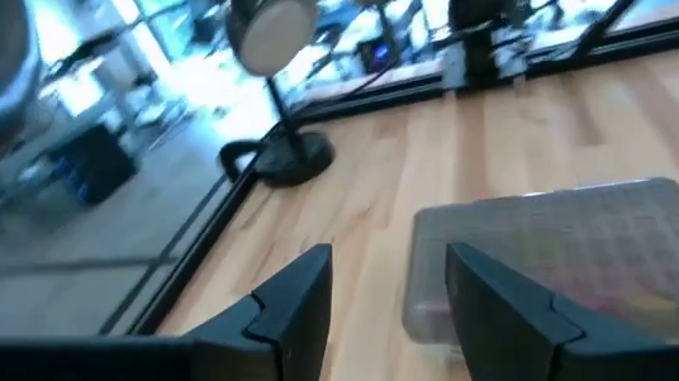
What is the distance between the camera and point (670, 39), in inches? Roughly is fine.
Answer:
23 inches
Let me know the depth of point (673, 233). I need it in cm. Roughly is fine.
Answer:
26 centimetres
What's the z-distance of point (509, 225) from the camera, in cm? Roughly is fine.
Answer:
32 centimetres
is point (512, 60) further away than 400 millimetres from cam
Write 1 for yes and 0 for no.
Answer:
1
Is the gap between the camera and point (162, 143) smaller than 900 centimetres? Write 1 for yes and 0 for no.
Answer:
1
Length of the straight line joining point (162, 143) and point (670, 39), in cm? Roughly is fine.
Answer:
386 centimetres
